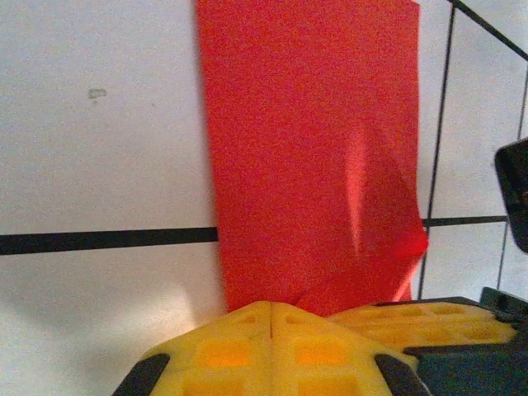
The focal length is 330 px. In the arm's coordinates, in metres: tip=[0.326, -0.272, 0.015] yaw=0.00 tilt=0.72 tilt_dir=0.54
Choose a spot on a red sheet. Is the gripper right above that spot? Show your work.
Red sheet: pixel (310, 82)
Going straight down, the gripper lands at: (254, 311)
Error right in the image ≈ 0.020 m
Error up in the image ≈ 0.070 m
Image right, in the arm's axes = (cos(yaw), sin(yaw)) = (cos(0.00), sin(0.00)) = (1.000, 0.000)
Image up, in the arm's axes = (-sin(yaw), cos(yaw)) = (0.000, 1.000)
Move = error right · image right + error up · image up = 0.020 · (1.000, 0.000) + 0.070 · (0.000, 1.000) = (0.020, 0.070) m
Target = tip + move = (0.326, -0.272) + (0.020, 0.070) = (0.346, -0.202) m
Length of the move = √(0.020² + 0.070²) = 0.073 m
Lined up (within 0.02 m)? 0.073 ≥ 0.02, so no
